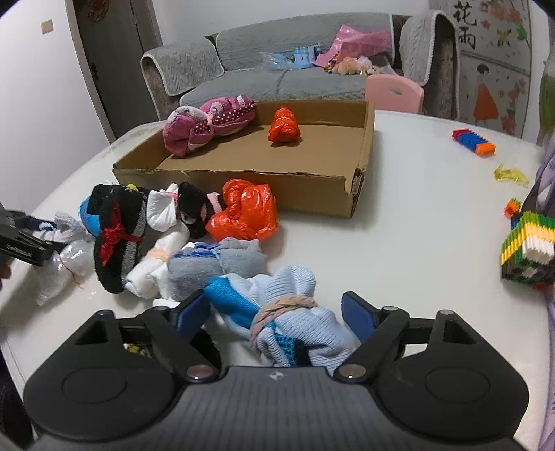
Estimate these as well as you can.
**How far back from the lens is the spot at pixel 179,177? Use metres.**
0.251 metres

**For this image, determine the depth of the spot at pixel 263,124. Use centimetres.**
41.5 centimetres

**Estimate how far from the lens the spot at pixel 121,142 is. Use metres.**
0.580 metres

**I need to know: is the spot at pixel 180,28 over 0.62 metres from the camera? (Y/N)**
Y

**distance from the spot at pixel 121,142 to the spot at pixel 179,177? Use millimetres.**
500 millimetres

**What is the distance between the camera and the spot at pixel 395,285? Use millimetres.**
168 millimetres

